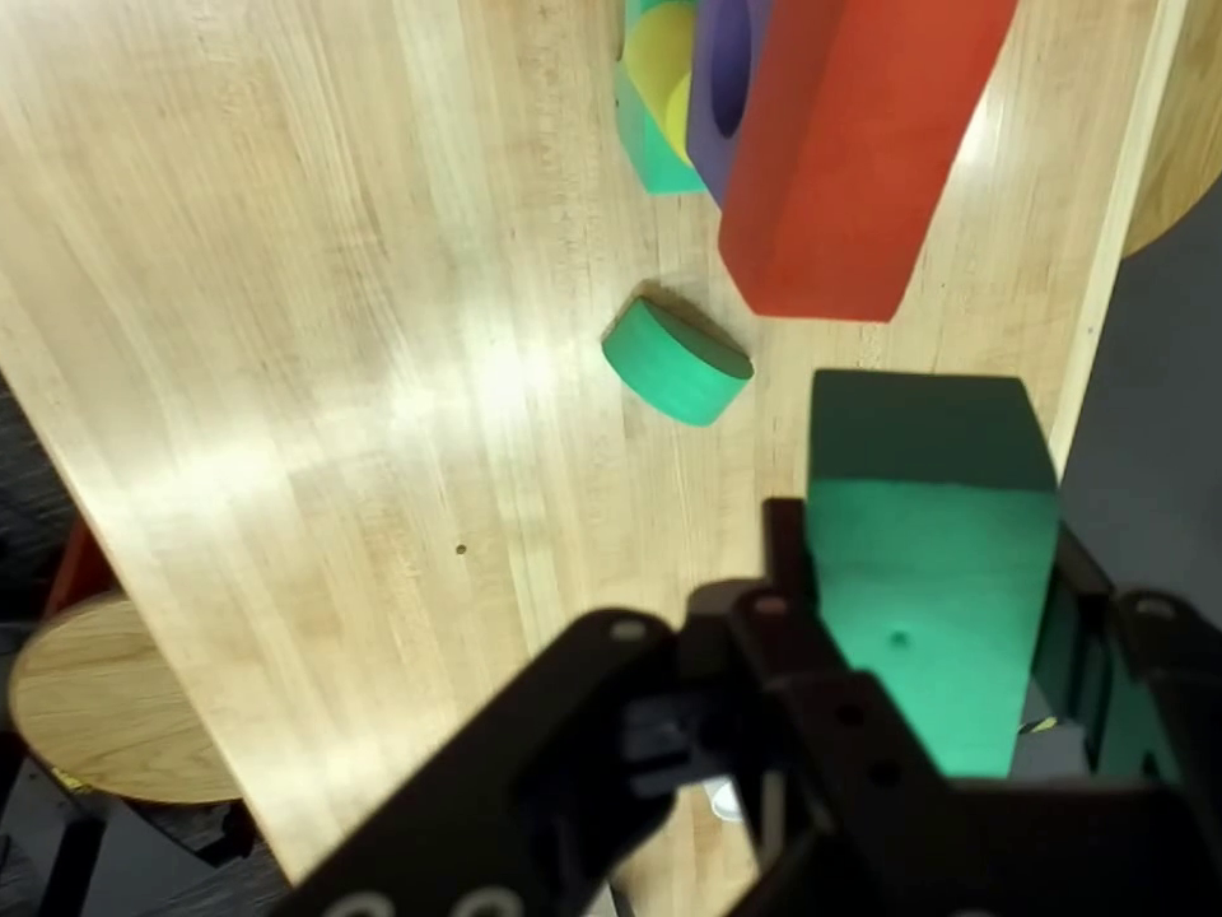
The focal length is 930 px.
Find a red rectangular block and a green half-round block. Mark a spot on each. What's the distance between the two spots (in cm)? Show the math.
Red rectangular block: at (863, 154), depth ≈ 19.3 cm
Green half-round block: at (679, 367), depth ≈ 48.4 cm
Offset in the image plane ≈ 6.0 cm
Depth offset = 48.4 − 19.3 = 29.1 cm
Distance = √(offset in the image plane² + depth offset²) = √(6.0² + 29.1²) = 29.7 cm
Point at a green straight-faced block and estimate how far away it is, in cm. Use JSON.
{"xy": [926, 599], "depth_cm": 14.9}
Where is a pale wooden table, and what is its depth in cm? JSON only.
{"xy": [309, 446], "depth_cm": 49.9}
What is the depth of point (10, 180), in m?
0.391
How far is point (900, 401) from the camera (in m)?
0.163
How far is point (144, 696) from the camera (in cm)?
97.8
